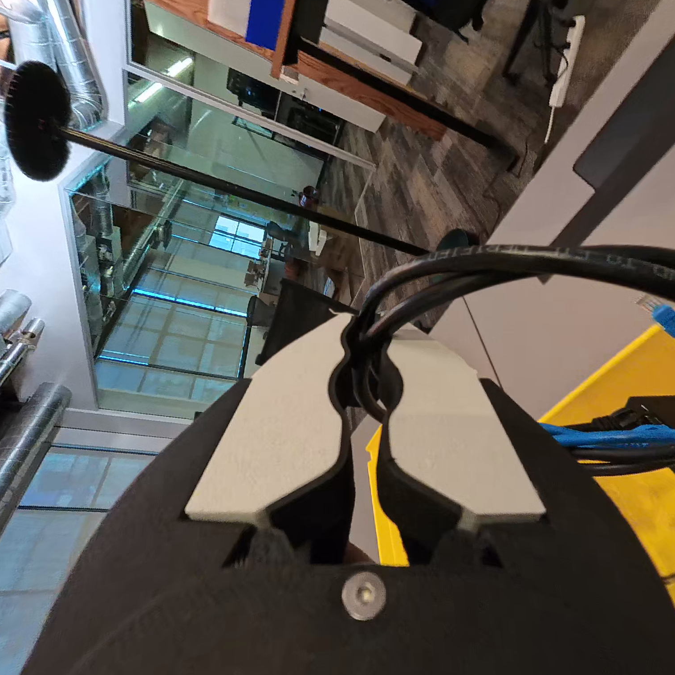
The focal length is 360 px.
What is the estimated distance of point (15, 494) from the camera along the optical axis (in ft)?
13.183

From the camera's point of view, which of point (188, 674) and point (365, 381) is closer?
point (188, 674)

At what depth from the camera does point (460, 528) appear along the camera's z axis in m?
0.059

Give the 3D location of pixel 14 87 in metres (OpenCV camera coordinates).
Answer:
(-1.048, -0.821, 1.311)

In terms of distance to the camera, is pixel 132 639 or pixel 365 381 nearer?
pixel 132 639

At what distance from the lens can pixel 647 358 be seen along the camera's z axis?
28.2 cm

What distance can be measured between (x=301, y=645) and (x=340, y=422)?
4.1 centimetres

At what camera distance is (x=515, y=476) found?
2.57 inches

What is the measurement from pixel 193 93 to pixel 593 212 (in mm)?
4018

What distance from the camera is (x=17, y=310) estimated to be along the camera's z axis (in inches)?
131.66

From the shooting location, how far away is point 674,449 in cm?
10.8

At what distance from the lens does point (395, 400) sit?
0.099m

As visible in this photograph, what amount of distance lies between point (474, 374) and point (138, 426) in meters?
5.472

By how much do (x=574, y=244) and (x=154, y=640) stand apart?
1.894 ft

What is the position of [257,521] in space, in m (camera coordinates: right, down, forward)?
(-0.013, 0.032, 0.063)

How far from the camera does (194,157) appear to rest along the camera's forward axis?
507.0 cm

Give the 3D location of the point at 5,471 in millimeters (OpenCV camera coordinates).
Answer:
(-3073, 1274, 3634)

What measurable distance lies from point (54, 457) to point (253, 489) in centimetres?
571.4

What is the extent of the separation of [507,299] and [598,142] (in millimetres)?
243

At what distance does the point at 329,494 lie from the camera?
0.069m
